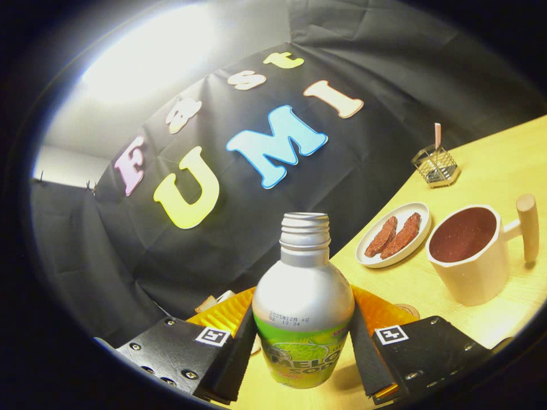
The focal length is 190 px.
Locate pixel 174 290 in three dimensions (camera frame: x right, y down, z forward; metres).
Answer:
(-0.438, 0.400, 0.632)

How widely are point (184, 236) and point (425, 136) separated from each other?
1170 mm

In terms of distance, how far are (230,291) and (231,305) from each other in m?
0.391

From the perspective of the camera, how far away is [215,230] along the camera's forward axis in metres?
0.644

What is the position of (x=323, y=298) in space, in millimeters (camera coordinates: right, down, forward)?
(24, 56, 83)

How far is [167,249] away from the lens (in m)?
0.656

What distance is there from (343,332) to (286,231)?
8.1 cm

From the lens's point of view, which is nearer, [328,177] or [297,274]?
[297,274]

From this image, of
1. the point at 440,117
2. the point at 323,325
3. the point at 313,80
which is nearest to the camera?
the point at 323,325

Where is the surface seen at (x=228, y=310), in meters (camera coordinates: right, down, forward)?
(-0.032, 0.074, 0.098)

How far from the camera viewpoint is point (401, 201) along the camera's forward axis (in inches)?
18.90

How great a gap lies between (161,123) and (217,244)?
2.660 ft

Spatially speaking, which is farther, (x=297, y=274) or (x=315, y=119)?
(x=315, y=119)

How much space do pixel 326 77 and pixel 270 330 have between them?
107.5 centimetres

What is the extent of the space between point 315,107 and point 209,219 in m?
0.665

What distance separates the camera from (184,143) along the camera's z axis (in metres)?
0.730

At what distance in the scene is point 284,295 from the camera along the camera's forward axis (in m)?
0.087

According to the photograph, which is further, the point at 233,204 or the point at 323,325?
the point at 233,204

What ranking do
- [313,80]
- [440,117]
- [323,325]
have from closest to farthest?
1. [323,325]
2. [440,117]
3. [313,80]

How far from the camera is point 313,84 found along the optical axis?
71.0 cm

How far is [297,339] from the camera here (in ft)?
0.252

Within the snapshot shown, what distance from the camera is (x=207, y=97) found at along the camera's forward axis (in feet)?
2.537

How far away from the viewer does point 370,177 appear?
0.611 meters
